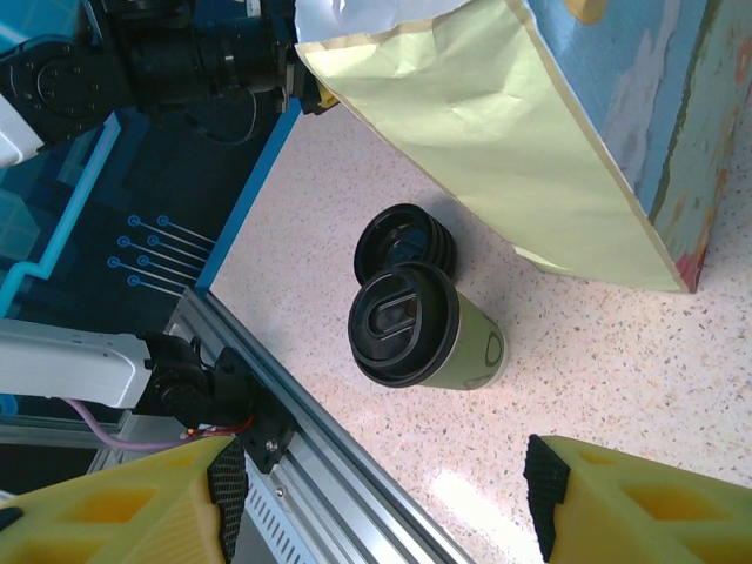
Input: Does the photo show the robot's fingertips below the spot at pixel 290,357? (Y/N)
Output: Y.
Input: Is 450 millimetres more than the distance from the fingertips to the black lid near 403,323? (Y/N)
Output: Y.
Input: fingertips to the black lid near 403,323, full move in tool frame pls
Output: Right 15 millimetres, then down 82 millimetres, then forward 191 millimetres.
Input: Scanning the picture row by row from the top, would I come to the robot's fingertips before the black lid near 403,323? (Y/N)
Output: N.
